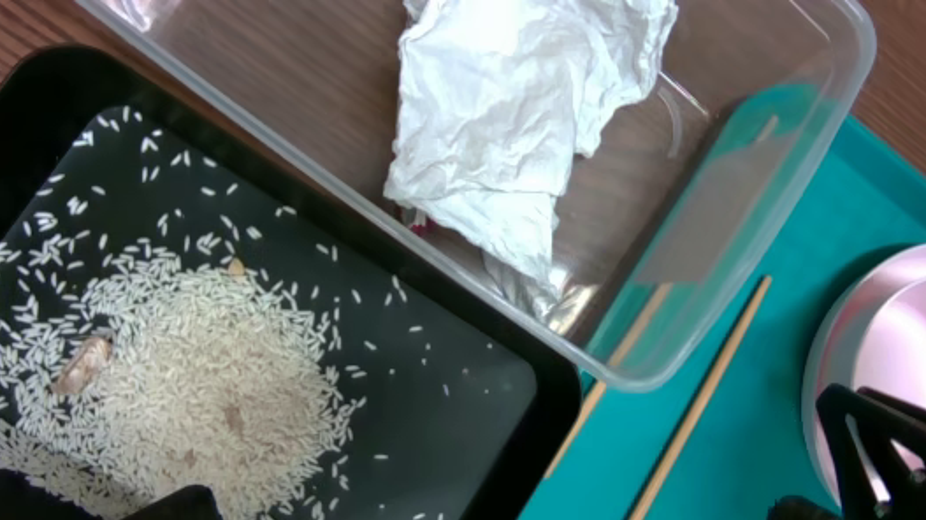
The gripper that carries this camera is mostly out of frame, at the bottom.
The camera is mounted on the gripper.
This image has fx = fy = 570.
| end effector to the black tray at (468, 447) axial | 161 mm |
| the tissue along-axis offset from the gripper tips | 202 mm |
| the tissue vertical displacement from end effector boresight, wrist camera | up: 60 mm |
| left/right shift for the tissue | right: 11 mm |
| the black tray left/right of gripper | left |
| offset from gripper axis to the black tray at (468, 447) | left: 15 mm, down: 115 mm |
